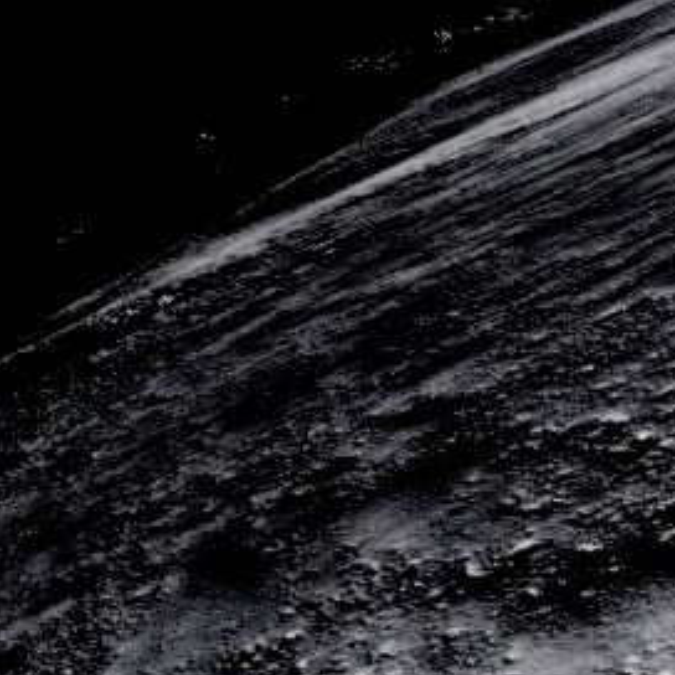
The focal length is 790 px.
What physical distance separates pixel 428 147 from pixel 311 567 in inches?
1581

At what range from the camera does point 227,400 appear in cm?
1115

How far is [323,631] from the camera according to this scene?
163 inches

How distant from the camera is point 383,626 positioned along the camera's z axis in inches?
152

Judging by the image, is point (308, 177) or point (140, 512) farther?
point (308, 177)

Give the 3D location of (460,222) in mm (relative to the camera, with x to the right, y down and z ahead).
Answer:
(1942, -1912, 13859)

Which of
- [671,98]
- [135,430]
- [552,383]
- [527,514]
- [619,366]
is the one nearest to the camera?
[527,514]

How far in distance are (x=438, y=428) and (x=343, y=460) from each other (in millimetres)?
895

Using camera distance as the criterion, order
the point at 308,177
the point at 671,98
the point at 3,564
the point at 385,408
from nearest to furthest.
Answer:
the point at 385,408 → the point at 3,564 → the point at 671,98 → the point at 308,177

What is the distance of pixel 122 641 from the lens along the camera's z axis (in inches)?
215

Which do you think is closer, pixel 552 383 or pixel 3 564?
pixel 552 383

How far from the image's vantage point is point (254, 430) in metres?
8.87

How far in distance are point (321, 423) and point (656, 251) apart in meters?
3.20

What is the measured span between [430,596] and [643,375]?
1.89m

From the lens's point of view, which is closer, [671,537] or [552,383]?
[671,537]

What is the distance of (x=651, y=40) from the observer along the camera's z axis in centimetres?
4023

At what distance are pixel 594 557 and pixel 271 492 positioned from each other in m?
3.58

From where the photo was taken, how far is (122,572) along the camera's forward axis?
6934 millimetres

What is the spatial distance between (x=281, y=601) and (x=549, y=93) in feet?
123

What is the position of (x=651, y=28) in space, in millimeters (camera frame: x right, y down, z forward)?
(16365, -16529, 46262)

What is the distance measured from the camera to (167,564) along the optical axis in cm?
644

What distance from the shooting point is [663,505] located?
3578 millimetres

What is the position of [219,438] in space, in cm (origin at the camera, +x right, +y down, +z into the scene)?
(-147, 123, 944)
